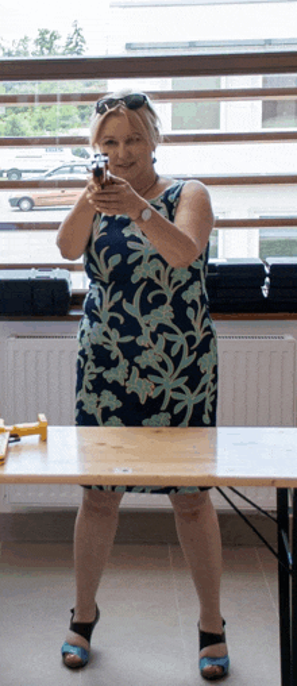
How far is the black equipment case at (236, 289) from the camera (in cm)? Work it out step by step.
Endpoints: (206, 283), (265, 283)
Real size ≈ 19.3 cm
Size in the image = 265 − 206 = 59 px
Focal length ≈ 870 px
Distance from the camera = focal length × real size / size in the image = 870 × 19.3 / 59 = 284.6 cm
